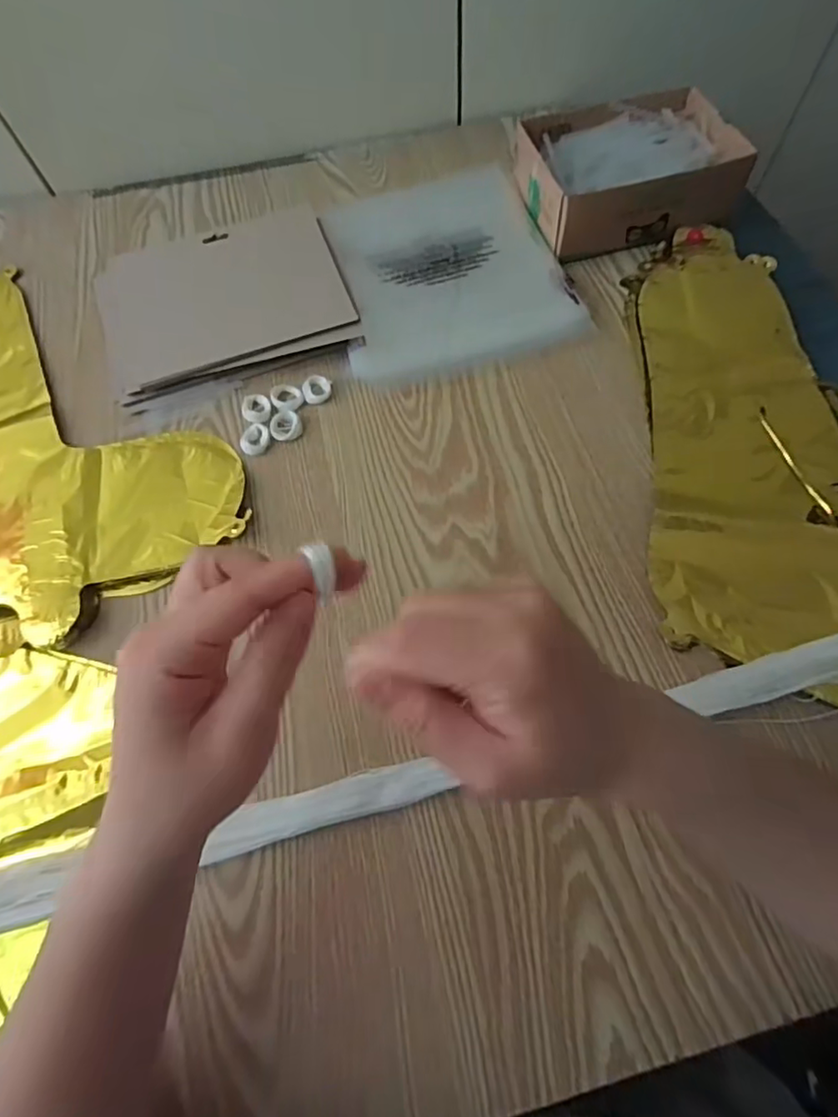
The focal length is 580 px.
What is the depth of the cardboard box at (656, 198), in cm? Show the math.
Opposite edges: (520, 197), (755, 148)
Physical span ≈ 23.2 cm
Span in the image = √((755 − 520)² + (197 − 148)²) = 240 px
Distance = focal length × physical span ÷ span in the image = 580 × 23.2 ÷ 240 = 56.1 cm
